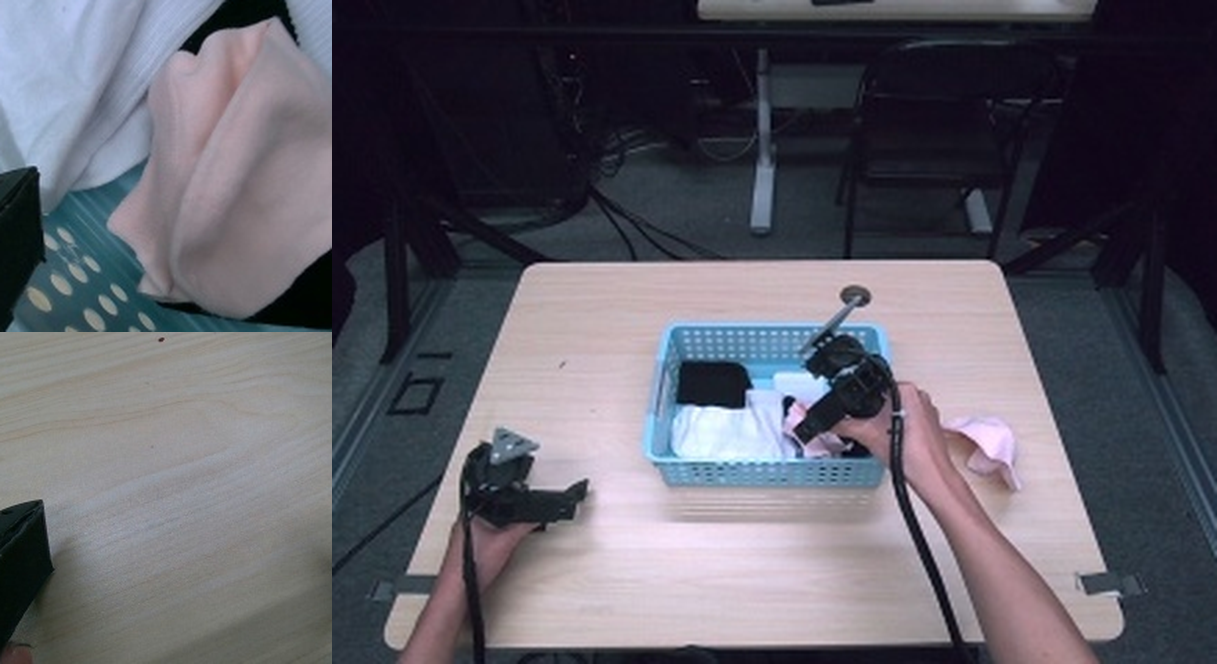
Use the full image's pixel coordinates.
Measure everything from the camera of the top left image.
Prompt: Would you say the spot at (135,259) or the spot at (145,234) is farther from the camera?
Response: spot at (135,259)

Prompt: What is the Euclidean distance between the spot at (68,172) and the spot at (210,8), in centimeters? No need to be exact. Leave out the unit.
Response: 8

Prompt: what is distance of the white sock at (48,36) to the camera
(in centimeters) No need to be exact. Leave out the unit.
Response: 16

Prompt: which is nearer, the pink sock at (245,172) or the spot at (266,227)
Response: pink sock at (245,172)

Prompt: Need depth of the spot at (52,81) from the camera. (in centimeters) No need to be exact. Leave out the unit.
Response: 16

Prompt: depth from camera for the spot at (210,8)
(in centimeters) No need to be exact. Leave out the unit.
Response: 15

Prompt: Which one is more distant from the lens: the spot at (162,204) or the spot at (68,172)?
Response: spot at (68,172)

